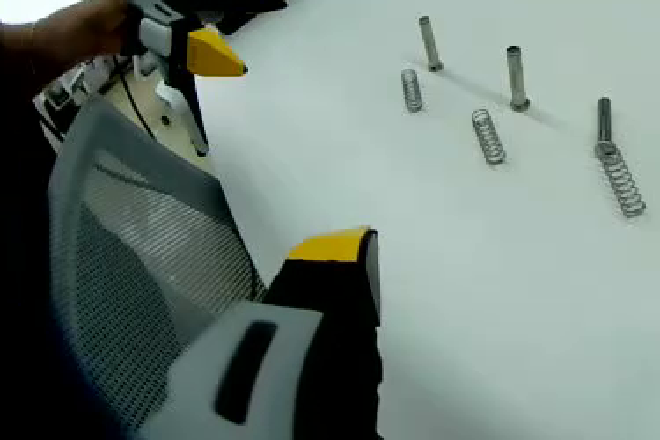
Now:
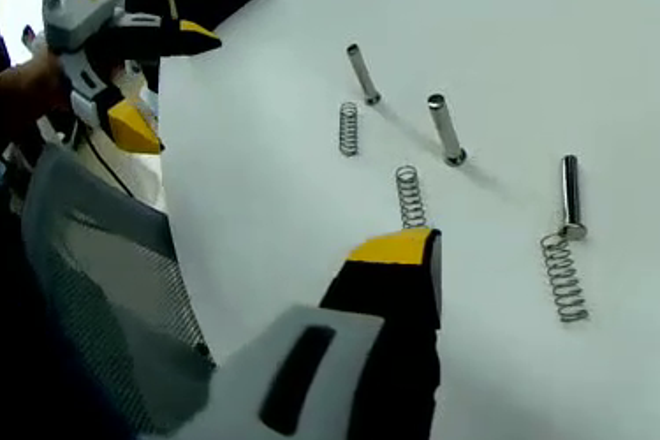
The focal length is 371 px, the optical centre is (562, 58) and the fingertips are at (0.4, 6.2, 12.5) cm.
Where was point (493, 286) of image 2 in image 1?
[565, 196]
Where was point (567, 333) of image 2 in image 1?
[628, 224]
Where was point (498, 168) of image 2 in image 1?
[562, 112]
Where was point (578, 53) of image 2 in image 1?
[610, 31]
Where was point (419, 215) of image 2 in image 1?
[499, 149]
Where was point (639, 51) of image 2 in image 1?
out of view
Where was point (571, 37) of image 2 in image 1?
[603, 20]
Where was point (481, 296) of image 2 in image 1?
[552, 208]
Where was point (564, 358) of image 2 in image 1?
[628, 246]
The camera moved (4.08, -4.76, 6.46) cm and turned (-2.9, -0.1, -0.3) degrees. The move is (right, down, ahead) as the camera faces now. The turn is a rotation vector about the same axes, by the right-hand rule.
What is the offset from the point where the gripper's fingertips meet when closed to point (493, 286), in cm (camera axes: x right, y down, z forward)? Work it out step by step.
Match in image 1: (565, 196)
Lens distortion: too large to triangulate
Depth by eye ≈ 17.9 cm
Right of the camera ≈ -3.9 cm
Down from the camera ≈ 12.9 cm
Offset = (right, down, depth) - fingertips = (-3.9, 12.9, 17.9) - (0.4, 6.2, 12.5) = (-4.3, 6.7, 5.4) cm
Between the fingers? no
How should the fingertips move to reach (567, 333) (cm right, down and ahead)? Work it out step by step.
Match in image 1: (628, 224)
Lens distortion: too large to triangulate
Depth by eye ≈ 15.6 cm
Right of the camera ≈ 0.3 cm
Down from the camera ≈ 14.5 cm
Offset = (right, down, depth) - fingertips = (0.3, 14.5, 15.6) - (0.4, 6.2, 12.5) = (-0.1, 8.3, 3.1) cm
Between the fingers? no
